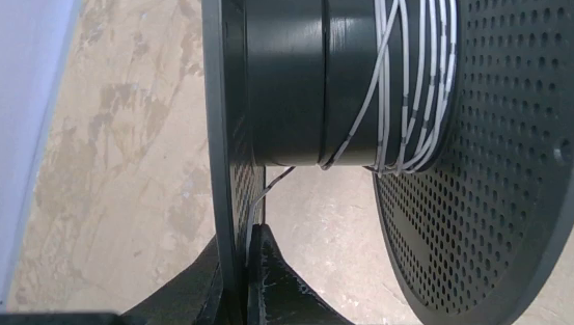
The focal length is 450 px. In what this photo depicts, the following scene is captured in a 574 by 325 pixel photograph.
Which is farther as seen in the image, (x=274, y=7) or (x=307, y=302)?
(x=274, y=7)

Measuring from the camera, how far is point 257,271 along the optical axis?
0.101 metres

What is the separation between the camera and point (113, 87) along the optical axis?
482mm

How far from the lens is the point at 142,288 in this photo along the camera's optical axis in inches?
17.76

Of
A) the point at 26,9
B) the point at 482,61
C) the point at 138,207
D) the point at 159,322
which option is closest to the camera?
the point at 159,322

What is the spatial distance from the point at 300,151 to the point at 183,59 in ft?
1.087

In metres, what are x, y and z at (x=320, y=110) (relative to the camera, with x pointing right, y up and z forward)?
(0.009, 0.015, 0.131)

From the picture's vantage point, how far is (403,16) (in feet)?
0.411

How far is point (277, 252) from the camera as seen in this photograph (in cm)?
11.5

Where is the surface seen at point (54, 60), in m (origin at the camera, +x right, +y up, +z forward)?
(-0.290, 0.127, 0.541)

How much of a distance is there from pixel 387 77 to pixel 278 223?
10.62 inches

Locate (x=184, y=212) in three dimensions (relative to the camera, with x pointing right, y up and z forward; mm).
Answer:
(-100, -48, 431)

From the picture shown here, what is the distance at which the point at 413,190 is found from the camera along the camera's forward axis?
6.25 inches

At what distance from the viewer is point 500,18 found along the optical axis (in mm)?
110

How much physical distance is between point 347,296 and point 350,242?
4.3 cm

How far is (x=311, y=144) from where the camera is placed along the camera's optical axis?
0.140 m

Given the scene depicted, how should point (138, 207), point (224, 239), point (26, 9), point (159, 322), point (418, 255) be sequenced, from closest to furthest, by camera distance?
point (159, 322) < point (224, 239) < point (418, 255) < point (138, 207) < point (26, 9)

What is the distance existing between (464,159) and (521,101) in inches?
1.06

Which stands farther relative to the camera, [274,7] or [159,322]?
[274,7]

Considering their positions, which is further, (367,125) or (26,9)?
(26,9)

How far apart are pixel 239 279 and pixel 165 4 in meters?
0.421

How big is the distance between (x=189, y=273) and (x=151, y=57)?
40.4cm

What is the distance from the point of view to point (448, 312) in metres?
0.138
